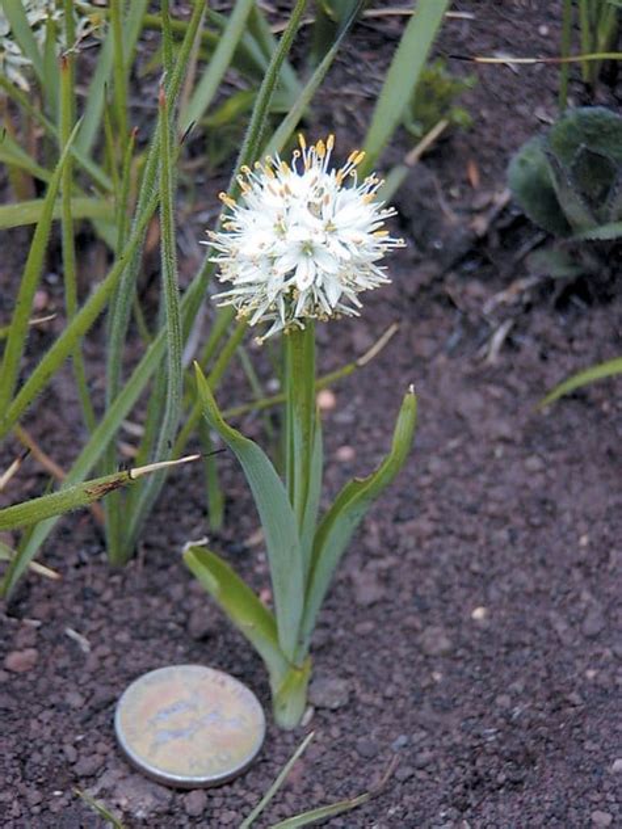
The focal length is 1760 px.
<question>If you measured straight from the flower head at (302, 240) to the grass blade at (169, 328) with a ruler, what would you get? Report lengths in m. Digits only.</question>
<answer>0.036</answer>
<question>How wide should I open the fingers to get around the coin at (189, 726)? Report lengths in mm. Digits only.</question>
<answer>22</answer>
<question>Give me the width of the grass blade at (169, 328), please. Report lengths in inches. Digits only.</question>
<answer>0.1</answer>
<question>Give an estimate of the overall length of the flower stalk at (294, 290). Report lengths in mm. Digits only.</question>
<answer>94</answer>
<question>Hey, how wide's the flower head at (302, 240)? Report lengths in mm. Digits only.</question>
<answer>30</answer>
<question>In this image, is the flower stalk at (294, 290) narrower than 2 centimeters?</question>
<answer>No</answer>
